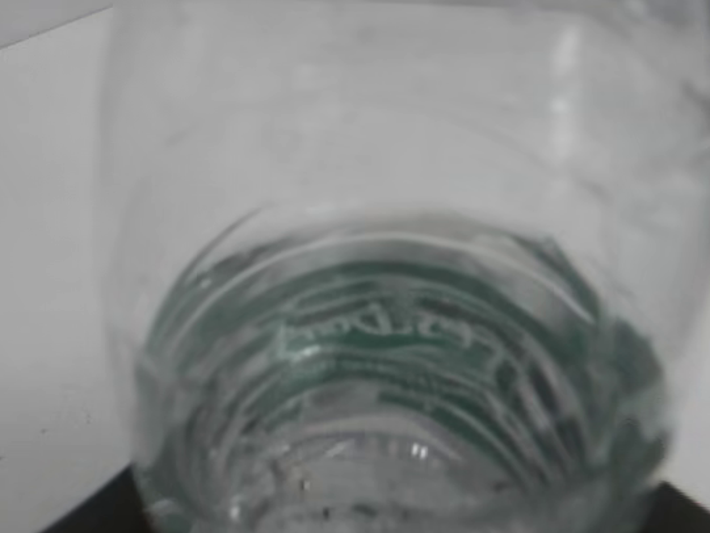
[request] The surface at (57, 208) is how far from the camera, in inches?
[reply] approx. 11.5 inches
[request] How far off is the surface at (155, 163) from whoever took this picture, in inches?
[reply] approx. 13.1 inches
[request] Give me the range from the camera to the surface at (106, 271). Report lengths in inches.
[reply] approx. 10.2 inches
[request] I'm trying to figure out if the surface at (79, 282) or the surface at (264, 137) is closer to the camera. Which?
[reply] the surface at (79, 282)
